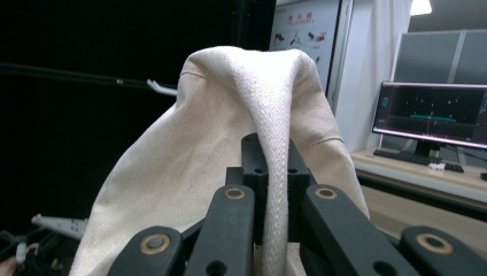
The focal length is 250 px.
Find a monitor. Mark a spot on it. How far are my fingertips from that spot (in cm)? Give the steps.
Where the fingertips would meet: at (262, 152), depth ~ 11.2 cm
Monitor: at (433, 113), depth ~ 153.0 cm
Forward = object depth - fingertip depth = 153.0 - 11.2 = 141.8 cm
Right of the fingertips ~ 116.8 cm
Down from the fingertips ~ -15.7 cm
Straight-line distance = sqrt(forward**2 + right**2 + down**2) = sqrt(141.8**2 + 116.8**2 + (-15.7)**2) = 184.4 cm
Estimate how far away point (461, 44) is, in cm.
168.6
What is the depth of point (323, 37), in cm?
149.5
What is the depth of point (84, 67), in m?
1.036
